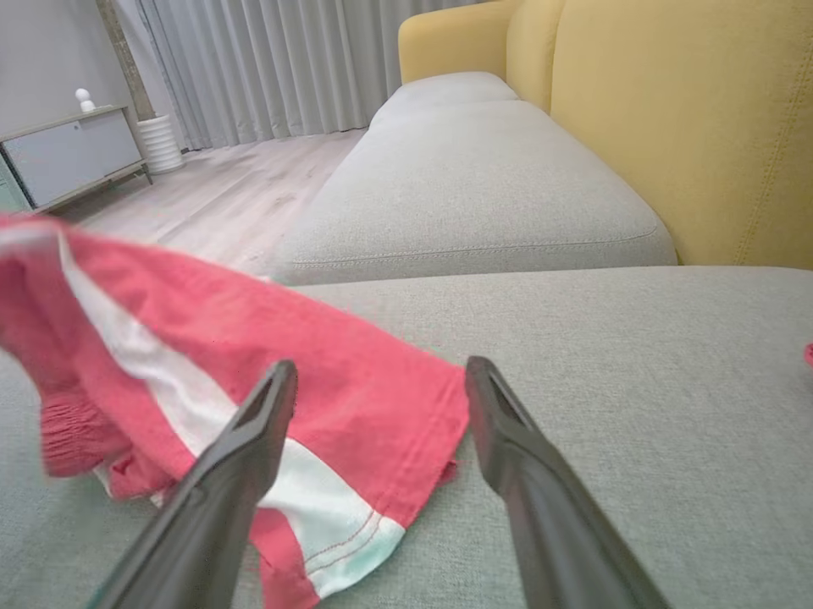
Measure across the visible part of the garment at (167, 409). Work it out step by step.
Physical size ≈ 13.1 cm
Edge pixels: (126, 497), (233, 272)
Size in pixels = √((233 - 126)² + (497 - 272)²) = 249 px
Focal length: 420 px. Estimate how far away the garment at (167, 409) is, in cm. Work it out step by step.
Distance from the camera = focal length · physical size / size in pixels = 420 · 13.1 / 249 = 22.1 cm
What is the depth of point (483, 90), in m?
1.570
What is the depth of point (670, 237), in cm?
52.6
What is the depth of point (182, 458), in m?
0.196
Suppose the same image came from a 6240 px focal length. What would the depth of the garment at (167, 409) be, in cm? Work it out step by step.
Distance from the camera = focal length · physical size / size in pixels = 6240 · 13.1 / 249 = 328.3 cm
